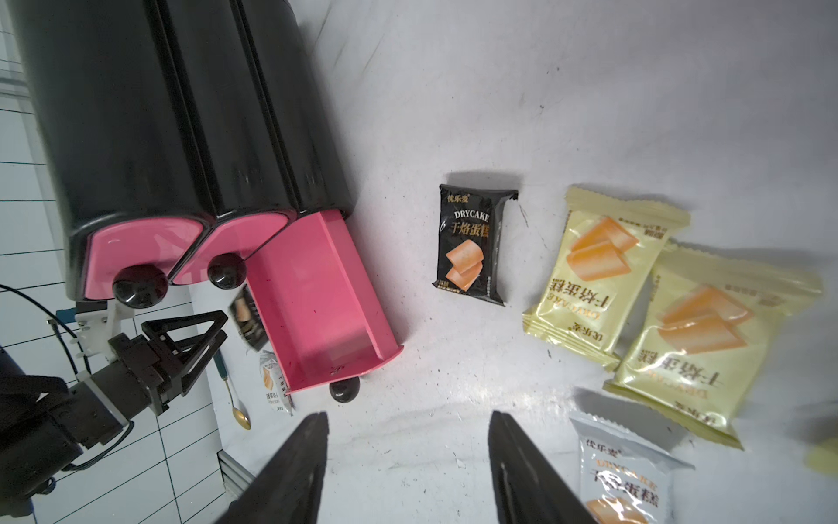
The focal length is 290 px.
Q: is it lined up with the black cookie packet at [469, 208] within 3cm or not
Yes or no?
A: No
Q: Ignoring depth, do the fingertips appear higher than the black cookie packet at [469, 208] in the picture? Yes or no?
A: No
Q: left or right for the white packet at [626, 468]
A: Right
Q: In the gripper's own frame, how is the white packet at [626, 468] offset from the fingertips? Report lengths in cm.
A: Right: 12.6cm, down: 8.9cm and forward: 4.2cm
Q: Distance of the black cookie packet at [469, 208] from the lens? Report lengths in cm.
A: Approximately 19.1cm
